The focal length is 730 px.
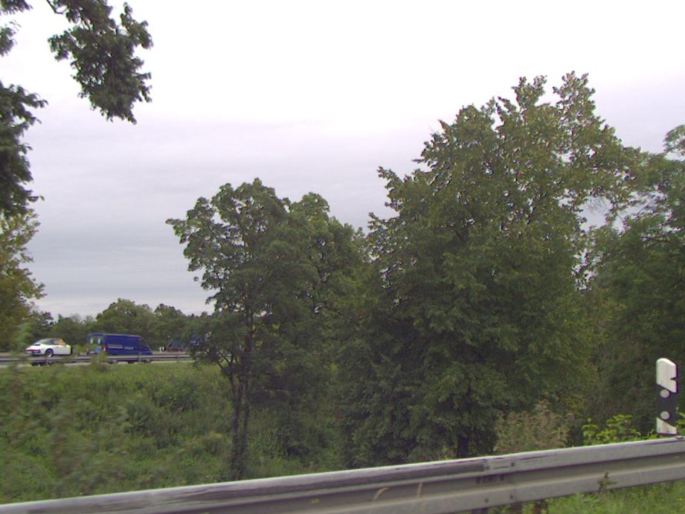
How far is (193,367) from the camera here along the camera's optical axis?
50711mm

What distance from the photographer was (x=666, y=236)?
112 feet

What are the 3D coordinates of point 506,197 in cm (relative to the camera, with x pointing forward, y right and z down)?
(2546, 537, -186)

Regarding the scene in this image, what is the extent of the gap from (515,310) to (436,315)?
2.54 metres

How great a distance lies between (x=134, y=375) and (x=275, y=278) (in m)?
17.2

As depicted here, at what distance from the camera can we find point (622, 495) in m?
6.04

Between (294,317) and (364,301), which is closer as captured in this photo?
(364,301)

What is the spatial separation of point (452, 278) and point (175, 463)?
22.5 m

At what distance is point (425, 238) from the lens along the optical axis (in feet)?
70.7

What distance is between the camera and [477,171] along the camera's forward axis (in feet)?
71.2

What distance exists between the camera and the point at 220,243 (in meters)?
33.7

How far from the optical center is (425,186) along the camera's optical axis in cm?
2156

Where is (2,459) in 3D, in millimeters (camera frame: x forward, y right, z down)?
(30361, -14990, 8534)

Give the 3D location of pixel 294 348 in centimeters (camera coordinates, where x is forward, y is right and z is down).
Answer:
(3698, -246, 448)

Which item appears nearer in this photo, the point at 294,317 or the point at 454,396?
the point at 454,396

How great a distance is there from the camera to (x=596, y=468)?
5334mm

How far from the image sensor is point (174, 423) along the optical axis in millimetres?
41310

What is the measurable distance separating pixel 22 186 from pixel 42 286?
3019 centimetres

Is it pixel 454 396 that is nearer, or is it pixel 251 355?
pixel 454 396

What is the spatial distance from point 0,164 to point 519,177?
1603 cm

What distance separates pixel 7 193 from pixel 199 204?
2630 centimetres

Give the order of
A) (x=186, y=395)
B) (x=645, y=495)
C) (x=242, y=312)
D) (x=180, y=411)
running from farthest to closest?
(x=186, y=395)
(x=180, y=411)
(x=242, y=312)
(x=645, y=495)

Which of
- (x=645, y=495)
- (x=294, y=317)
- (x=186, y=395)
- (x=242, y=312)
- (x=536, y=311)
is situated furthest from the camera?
(x=186, y=395)
